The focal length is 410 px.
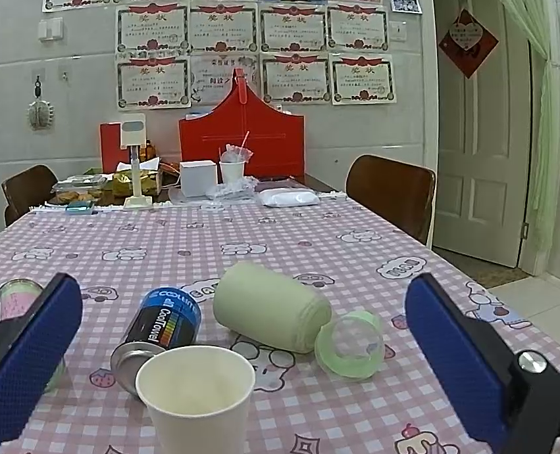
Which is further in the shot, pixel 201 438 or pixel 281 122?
pixel 281 122

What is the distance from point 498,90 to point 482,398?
2483mm

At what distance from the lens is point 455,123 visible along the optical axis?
2.358m

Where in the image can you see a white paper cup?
(198, 413)

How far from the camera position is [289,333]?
14.97 inches

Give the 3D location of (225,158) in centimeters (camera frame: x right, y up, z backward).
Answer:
(-15.3, 19.4, -112.6)

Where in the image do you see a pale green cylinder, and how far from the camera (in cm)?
[270,315], 38.8 cm

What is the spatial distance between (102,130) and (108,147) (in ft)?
0.207

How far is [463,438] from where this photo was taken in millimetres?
270

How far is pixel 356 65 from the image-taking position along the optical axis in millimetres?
1514

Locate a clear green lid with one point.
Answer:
(349, 344)

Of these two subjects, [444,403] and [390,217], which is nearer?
[444,403]

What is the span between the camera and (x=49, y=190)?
115.4cm

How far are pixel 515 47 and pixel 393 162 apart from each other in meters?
1.521

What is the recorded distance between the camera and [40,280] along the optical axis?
54.2 cm

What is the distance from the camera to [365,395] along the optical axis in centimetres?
34.0

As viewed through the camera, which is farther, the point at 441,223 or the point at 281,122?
the point at 441,223

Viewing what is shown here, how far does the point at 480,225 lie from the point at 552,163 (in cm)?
63.5

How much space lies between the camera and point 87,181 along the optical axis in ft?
3.378

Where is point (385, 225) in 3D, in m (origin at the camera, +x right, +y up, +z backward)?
(0.217, 0.000, -0.820)
